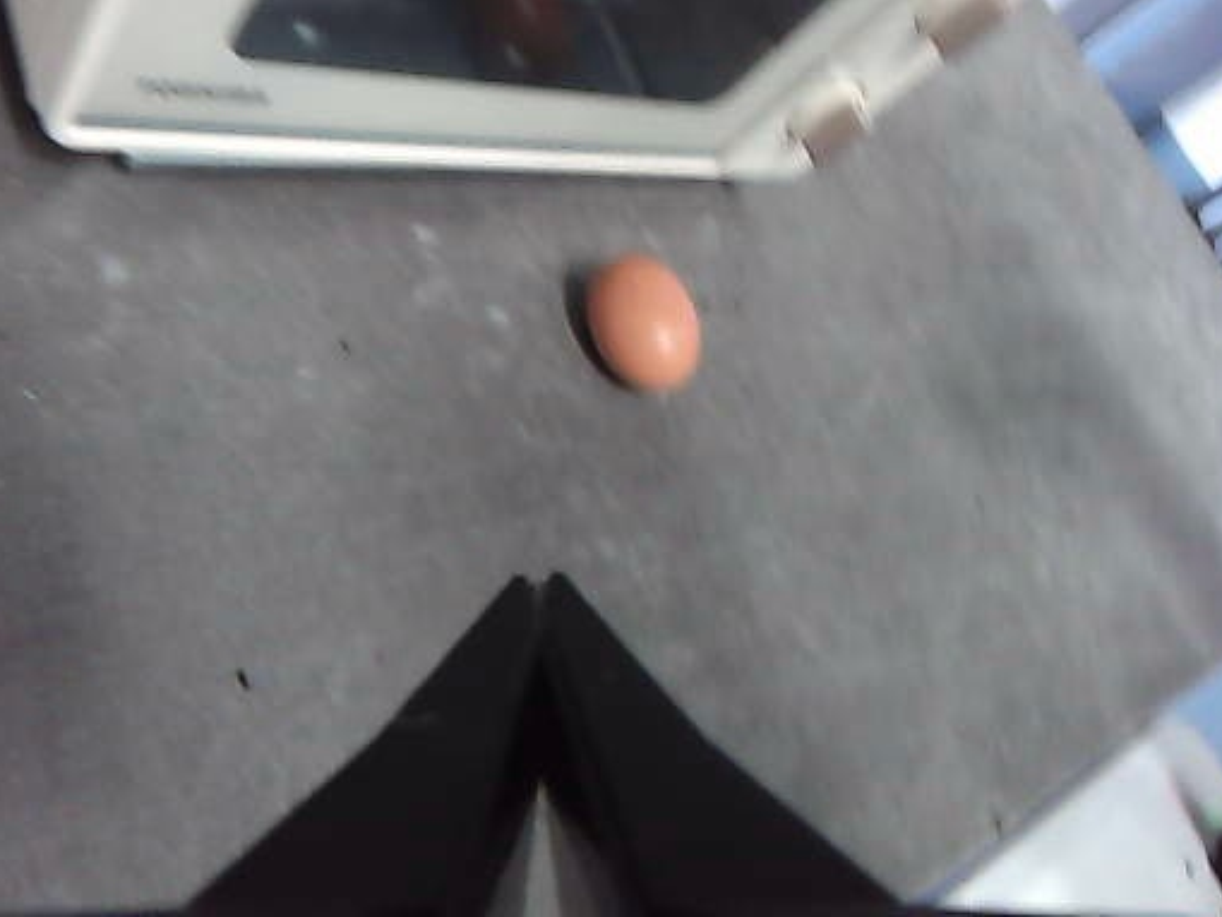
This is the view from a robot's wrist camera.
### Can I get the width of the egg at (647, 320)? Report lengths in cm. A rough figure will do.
Approx. 4 centimeters

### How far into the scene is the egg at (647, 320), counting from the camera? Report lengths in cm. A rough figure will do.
Approx. 44 centimeters

